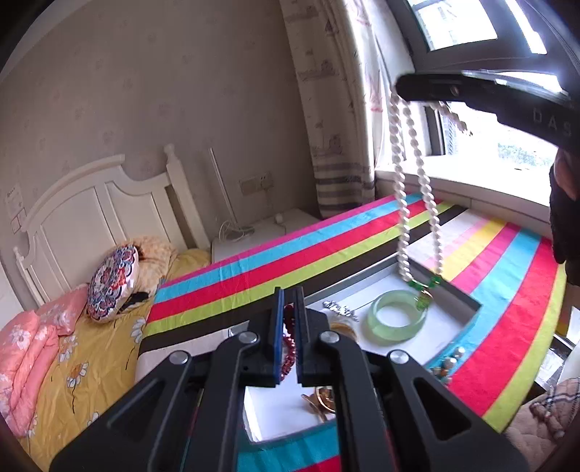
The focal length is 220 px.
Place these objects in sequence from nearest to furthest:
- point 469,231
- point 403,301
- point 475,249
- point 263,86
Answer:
point 403,301
point 475,249
point 469,231
point 263,86

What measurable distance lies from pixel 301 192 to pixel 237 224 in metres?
0.413

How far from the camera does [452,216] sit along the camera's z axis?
45.4 centimetres

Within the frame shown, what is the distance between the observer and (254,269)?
48.6cm

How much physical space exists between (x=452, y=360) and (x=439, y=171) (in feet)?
2.127

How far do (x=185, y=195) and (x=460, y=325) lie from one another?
1166mm

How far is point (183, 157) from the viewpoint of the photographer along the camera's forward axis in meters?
1.010

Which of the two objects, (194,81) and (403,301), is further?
(194,81)

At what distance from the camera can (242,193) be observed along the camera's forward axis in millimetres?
1173

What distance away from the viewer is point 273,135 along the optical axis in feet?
3.701

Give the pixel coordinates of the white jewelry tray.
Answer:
[460, 296]

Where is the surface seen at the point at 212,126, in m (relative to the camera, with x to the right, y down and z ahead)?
(-0.400, -0.586, 1.010)

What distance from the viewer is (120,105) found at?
2.572 feet

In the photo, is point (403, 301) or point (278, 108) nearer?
point (403, 301)

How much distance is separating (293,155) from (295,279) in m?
0.958

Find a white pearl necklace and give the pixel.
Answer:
[400, 182]

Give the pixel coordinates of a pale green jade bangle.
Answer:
(397,321)

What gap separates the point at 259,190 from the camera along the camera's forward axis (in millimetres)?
1200

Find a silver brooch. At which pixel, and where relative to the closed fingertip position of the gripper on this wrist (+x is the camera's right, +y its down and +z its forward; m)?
(339,309), offset (0.070, 0.063, 0.169)

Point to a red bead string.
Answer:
[289, 329]

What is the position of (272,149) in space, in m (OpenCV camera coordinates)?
(-0.096, -0.490, 1.153)

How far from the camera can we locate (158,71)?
797mm
